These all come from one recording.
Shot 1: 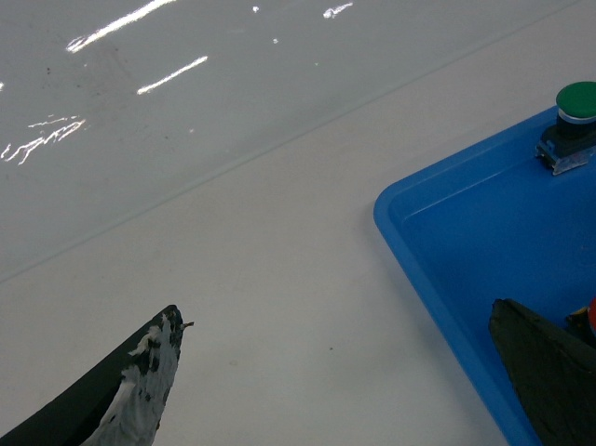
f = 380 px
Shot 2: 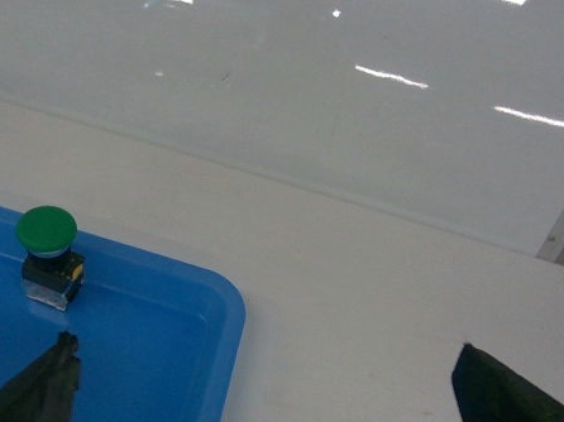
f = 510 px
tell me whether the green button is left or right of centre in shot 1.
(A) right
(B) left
(A)
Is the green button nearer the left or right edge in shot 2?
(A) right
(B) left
(B)
